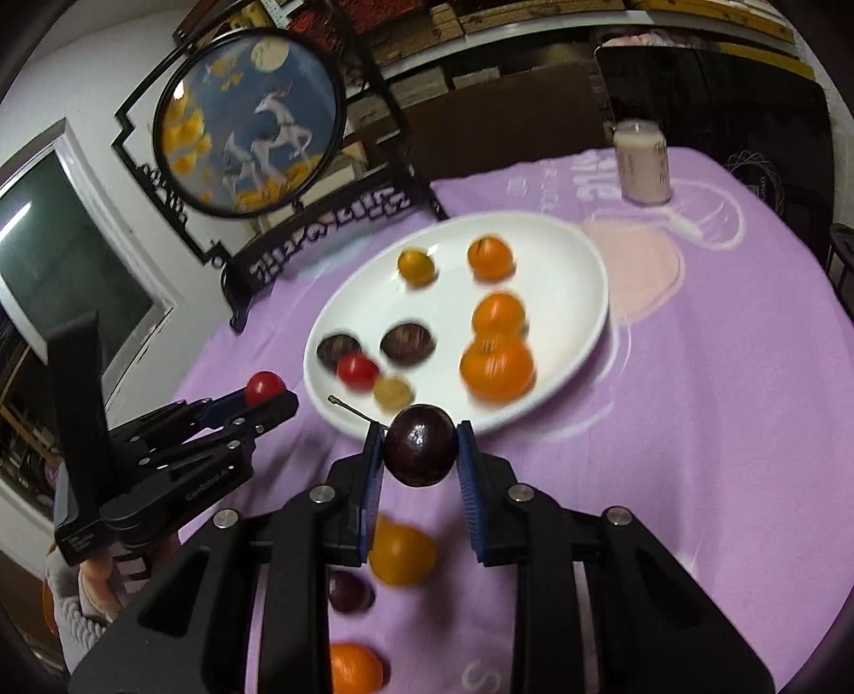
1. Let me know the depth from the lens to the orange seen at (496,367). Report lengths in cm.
18.1 cm
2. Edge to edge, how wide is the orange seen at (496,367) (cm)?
4.4 cm
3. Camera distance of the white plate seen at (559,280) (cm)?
24.8 cm
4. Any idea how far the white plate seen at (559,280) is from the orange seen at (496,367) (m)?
0.117 m
